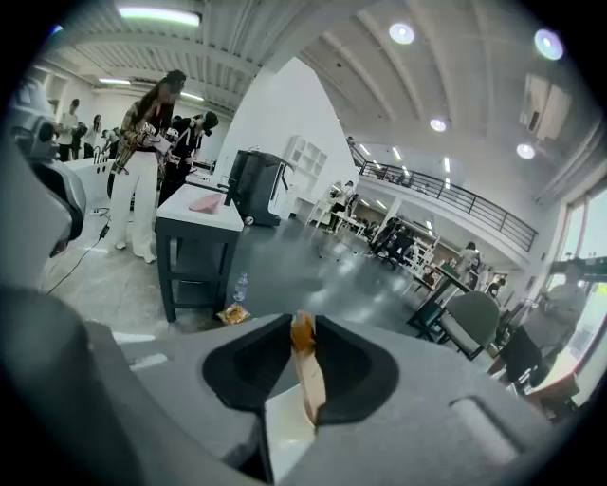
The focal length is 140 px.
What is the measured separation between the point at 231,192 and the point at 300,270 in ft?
3.484

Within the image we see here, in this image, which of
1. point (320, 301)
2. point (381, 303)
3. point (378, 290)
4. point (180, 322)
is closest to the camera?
point (180, 322)

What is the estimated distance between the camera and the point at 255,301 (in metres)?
0.931

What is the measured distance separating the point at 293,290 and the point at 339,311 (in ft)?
1.484

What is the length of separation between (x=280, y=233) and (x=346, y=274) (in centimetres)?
127.1

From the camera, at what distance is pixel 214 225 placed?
0.613 m

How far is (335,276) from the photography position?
180.7cm

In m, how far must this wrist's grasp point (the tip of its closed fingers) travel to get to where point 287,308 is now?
0.997

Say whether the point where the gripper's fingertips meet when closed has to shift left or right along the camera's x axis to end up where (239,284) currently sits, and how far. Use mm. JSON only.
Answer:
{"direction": "left", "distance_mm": 384}

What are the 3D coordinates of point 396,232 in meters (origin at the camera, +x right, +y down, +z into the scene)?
(2.896, -0.386, 4.064)

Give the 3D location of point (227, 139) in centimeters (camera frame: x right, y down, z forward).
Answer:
(-117.8, -158.7, 170.7)

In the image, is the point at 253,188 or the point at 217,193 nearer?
the point at 217,193

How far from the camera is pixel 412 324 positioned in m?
1.356

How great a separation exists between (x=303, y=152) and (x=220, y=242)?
3.133 metres

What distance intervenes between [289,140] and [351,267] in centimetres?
295.1

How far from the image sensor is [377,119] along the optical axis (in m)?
5.185

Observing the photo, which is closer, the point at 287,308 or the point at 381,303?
the point at 287,308

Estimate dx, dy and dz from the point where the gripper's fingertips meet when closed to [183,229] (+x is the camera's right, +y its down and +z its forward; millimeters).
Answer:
(-539, -120, 418)

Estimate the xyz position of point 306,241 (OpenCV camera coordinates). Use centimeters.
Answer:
(2.7, -4.9, 260.2)

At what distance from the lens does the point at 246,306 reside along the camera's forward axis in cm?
85.2

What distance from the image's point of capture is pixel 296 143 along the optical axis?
2767mm

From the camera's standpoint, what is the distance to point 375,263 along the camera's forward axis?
11.132ft

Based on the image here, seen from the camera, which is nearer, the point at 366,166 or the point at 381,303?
the point at 381,303

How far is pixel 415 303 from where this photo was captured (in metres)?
2.087

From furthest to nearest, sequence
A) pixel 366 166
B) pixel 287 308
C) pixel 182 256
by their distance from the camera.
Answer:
pixel 366 166
pixel 287 308
pixel 182 256

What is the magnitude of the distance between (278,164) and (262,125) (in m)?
1.309

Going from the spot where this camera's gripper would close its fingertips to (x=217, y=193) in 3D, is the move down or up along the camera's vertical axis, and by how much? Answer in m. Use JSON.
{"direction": "up", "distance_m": 0.467}
